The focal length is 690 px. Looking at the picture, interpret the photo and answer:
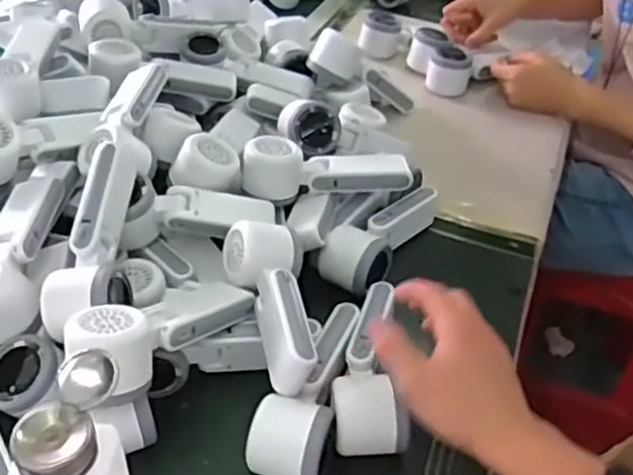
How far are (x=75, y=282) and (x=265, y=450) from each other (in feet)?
0.624

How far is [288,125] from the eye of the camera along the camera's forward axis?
73.1cm

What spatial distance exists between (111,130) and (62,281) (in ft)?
0.621

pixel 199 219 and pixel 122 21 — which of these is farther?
pixel 122 21

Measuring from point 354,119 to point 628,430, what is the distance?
2.584ft

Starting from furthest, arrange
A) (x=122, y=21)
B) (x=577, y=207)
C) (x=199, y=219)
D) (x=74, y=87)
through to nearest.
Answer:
(x=577, y=207), (x=122, y=21), (x=74, y=87), (x=199, y=219)

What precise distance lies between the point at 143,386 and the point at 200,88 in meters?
0.408

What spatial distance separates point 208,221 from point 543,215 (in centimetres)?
39.9

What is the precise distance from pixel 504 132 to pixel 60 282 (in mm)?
600

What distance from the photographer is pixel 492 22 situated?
3.307ft

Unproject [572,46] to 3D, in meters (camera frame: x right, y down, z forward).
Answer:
(0.406, -0.301, 1.100)

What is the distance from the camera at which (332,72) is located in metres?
0.843

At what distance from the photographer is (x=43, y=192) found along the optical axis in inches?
24.07

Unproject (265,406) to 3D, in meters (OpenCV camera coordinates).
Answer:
(-0.038, 0.124, 0.507)

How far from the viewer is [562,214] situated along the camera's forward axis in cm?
98.6

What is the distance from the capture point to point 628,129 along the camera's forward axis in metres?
0.989

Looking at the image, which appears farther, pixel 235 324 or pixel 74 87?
pixel 74 87

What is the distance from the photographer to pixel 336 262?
63.8cm

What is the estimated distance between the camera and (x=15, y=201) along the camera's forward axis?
0.612 metres

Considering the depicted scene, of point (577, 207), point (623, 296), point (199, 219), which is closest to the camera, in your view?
point (199, 219)

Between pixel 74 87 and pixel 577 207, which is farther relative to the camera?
pixel 577 207

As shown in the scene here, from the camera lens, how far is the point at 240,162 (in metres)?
0.679

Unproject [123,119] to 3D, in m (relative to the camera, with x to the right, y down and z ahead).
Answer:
(-0.189, -0.115, 0.675)
